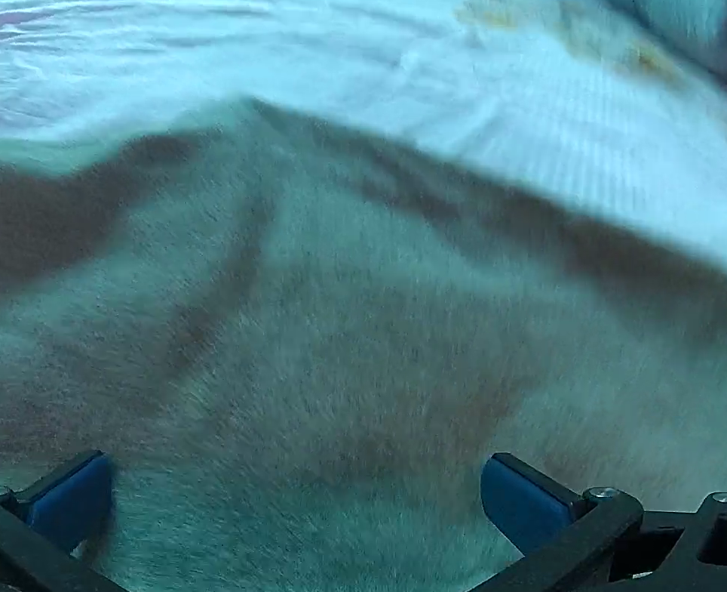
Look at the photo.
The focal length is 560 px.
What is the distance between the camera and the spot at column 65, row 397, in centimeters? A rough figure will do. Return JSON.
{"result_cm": 14}
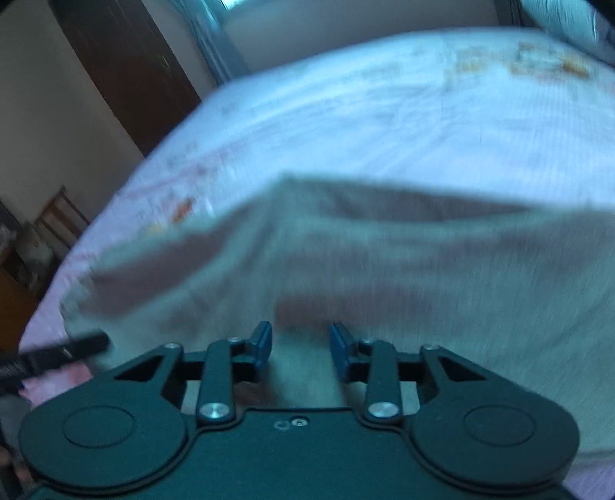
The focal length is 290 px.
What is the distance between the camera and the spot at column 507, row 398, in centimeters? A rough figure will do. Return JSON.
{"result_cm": 5}
